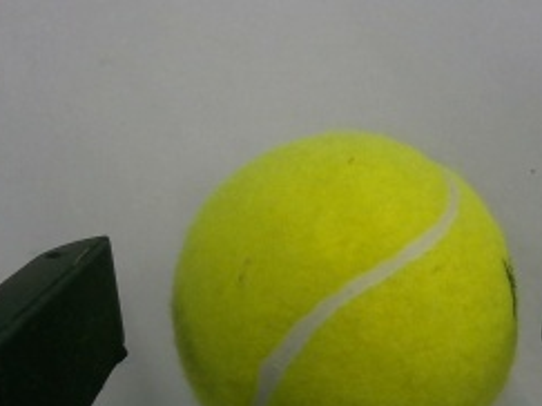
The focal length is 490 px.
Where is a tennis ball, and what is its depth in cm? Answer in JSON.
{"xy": [342, 306], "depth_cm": 6.9}
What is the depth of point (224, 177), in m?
0.140
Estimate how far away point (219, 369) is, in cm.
7.8
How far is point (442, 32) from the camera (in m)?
0.146
